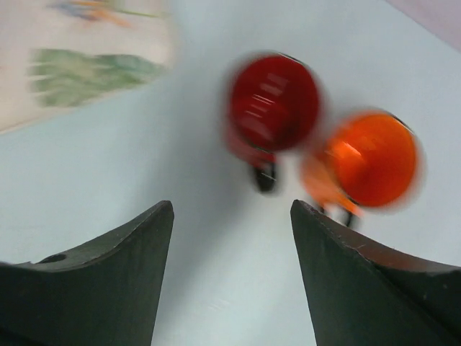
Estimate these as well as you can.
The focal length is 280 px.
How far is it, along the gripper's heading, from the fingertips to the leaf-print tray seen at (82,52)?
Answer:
approx. 0.209 m
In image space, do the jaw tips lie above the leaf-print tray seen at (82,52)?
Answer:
no
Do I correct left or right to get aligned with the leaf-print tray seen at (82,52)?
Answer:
left
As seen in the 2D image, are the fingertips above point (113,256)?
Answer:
yes
